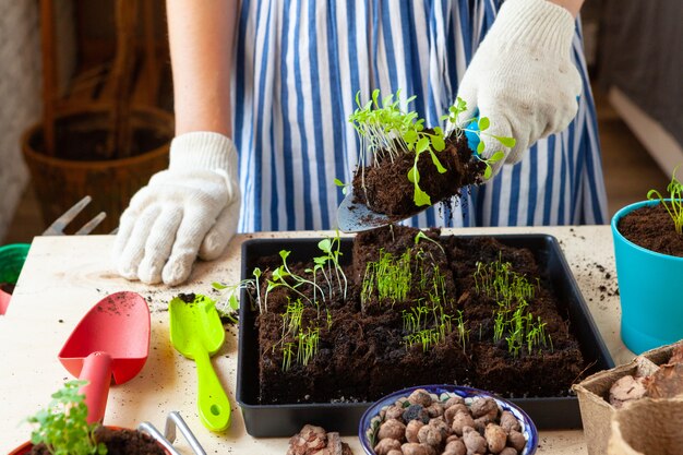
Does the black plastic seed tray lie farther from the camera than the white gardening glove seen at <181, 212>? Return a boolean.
False

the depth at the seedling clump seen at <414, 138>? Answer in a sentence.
The depth at the seedling clump seen at <414, 138> is 1.35 metres.

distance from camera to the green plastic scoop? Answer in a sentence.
Looking through the camera, the green plastic scoop is about 1.34 metres away.

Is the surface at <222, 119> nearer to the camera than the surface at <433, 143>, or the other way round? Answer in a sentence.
Of the surface at <222, 119> and the surface at <433, 143>, the one nearer the lens is the surface at <433, 143>.

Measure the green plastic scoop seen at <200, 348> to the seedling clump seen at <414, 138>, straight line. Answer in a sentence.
A string stretched from the green plastic scoop seen at <200, 348> to the seedling clump seen at <414, 138> would measure 0.30 metres.

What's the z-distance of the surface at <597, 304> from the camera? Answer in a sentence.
The depth at the surface at <597, 304> is 1.43 metres.

